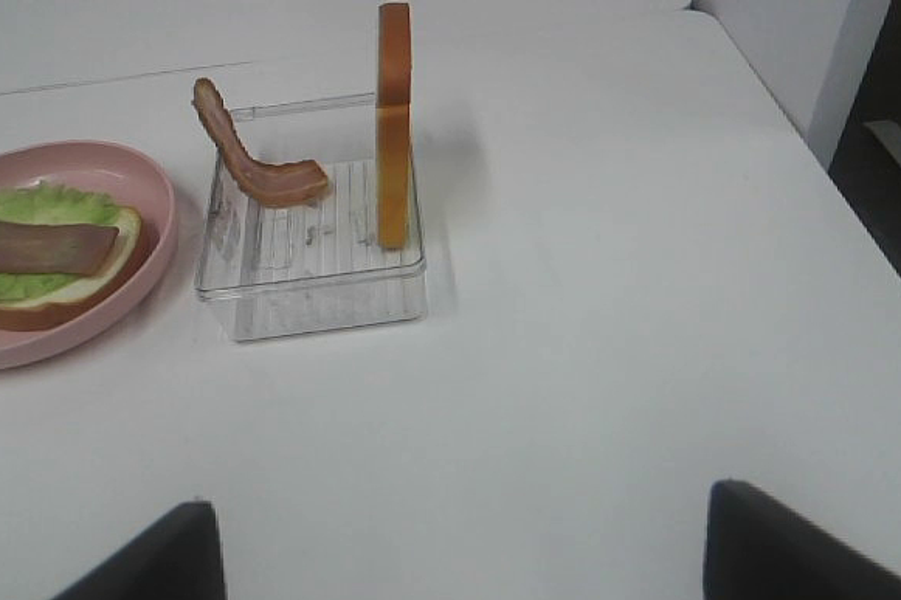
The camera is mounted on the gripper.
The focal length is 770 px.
Input: With respect to the gripper, is the bread slice at (45, 310) located on the left or on the right?
Output: Left.
Input: From where this photo was taken, how far away is the bread slice at (45, 310) in inches?
Output: Depth: 18.7 in.
